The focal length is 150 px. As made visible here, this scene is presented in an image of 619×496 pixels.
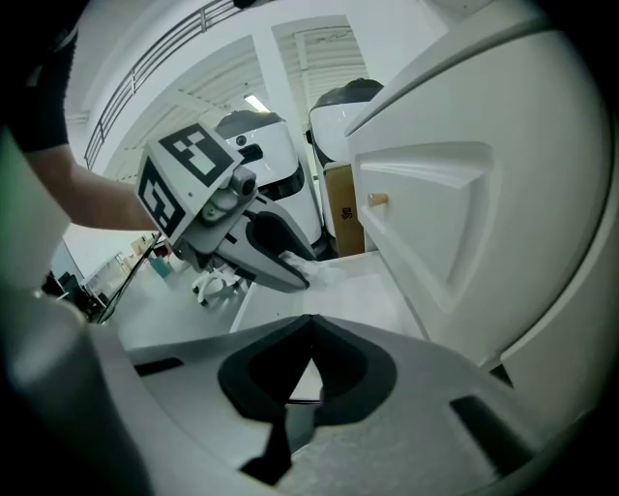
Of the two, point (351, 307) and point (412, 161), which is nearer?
point (412, 161)

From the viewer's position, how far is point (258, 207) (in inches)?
6.29

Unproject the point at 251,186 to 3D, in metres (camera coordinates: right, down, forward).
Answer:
(-0.059, -0.057, 0.136)

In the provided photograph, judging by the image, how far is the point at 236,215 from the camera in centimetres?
13.1

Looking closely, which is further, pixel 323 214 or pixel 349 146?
pixel 323 214

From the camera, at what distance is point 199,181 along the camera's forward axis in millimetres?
84

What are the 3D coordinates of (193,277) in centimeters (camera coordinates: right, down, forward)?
(-131.0, 39.1, 135.9)

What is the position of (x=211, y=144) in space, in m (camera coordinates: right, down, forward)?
(-0.087, -0.086, 0.099)

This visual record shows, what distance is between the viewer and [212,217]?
108mm

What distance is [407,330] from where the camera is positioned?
0.25 metres

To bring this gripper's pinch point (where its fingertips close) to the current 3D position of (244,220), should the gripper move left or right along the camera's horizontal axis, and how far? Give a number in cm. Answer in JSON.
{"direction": "left", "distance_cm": 5.9}

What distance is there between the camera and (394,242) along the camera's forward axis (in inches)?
7.37

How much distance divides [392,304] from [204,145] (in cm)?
47.2

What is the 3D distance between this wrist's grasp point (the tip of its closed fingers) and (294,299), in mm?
365

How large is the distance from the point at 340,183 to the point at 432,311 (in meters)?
0.43

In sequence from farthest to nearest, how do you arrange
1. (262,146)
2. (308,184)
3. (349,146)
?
1. (308,184)
2. (262,146)
3. (349,146)

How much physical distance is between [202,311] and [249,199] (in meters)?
1.27

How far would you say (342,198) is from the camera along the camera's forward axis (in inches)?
18.88

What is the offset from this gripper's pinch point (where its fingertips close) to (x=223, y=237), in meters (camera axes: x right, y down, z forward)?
(-0.069, -0.057, 0.010)

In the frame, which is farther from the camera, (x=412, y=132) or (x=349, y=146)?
(x=349, y=146)

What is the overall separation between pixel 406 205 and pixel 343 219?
0.39 m

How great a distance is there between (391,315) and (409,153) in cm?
36.5

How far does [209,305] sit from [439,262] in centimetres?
135.3

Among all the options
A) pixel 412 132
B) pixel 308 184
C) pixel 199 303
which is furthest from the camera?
pixel 199 303

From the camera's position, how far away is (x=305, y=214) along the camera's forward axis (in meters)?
0.86

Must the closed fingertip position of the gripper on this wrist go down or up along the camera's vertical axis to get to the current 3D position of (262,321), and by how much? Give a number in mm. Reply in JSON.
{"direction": "down", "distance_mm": 102}

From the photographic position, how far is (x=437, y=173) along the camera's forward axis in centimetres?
8.1
